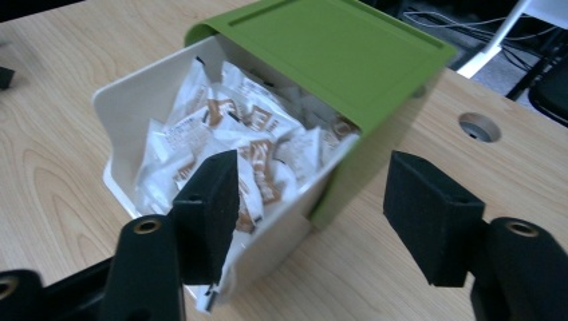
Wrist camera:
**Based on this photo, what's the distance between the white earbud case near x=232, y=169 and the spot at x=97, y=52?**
Not in view

**lid visible?**
Yes

**How far off is the packets near x=228, y=134 from whoever took this picture?**
19.1 cm

**Please report the distance between the lens and the spot at x=472, y=36.**
178.1 cm

